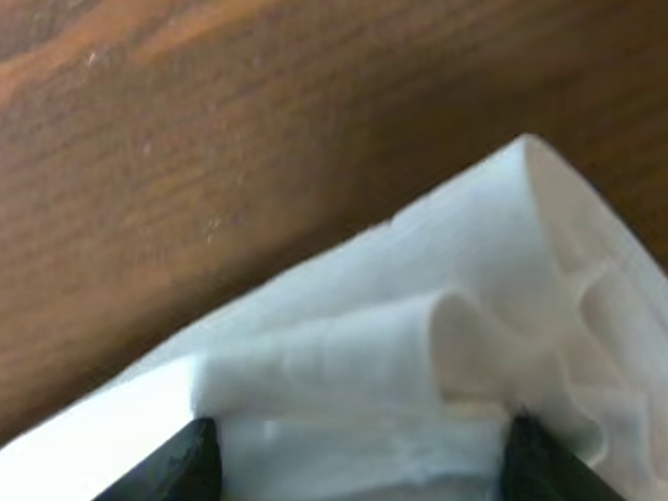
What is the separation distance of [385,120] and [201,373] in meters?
0.056

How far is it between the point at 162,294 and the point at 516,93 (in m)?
0.079

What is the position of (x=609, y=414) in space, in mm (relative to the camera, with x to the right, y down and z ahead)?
(43, 26, 88)

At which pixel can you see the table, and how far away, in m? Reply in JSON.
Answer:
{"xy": [156, 113], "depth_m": 0.121}

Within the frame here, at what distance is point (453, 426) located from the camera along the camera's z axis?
0.092m

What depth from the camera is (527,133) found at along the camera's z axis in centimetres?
9.8

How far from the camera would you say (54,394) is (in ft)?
0.423

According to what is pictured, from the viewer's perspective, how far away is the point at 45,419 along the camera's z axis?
13.0 centimetres

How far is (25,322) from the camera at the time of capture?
13.1 centimetres

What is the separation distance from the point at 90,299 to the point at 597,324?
100 millimetres

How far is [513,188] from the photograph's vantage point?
0.309 feet

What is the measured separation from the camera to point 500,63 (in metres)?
0.100

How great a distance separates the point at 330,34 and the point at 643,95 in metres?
0.056

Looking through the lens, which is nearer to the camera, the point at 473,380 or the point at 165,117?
the point at 473,380

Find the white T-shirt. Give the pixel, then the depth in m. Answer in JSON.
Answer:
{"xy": [334, 364], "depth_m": 0.096}

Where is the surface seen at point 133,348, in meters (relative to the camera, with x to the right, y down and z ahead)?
(-0.041, 0.020, 0.123)

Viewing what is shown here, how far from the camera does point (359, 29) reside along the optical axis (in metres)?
0.108

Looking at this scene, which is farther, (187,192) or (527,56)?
(187,192)
